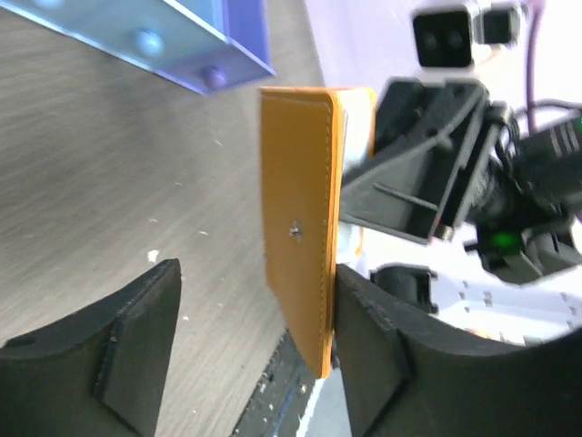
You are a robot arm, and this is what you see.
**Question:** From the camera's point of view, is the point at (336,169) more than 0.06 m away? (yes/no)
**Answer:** Yes.

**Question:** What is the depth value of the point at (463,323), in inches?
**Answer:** 19.2 in.

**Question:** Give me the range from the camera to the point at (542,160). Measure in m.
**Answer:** 0.285 m.

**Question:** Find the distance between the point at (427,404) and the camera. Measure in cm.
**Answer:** 6.2 cm.

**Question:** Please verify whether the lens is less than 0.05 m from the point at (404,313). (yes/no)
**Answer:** No.

